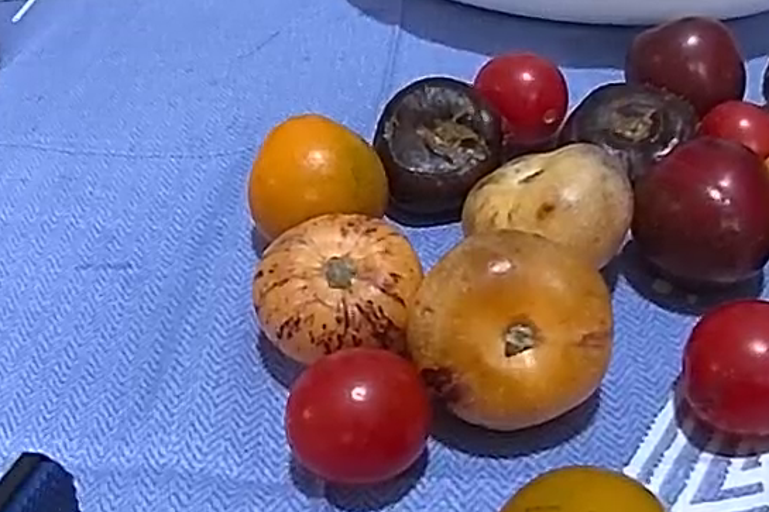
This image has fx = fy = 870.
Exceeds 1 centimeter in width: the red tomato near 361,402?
Yes.
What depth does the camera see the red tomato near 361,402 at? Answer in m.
Around 0.172 meters.
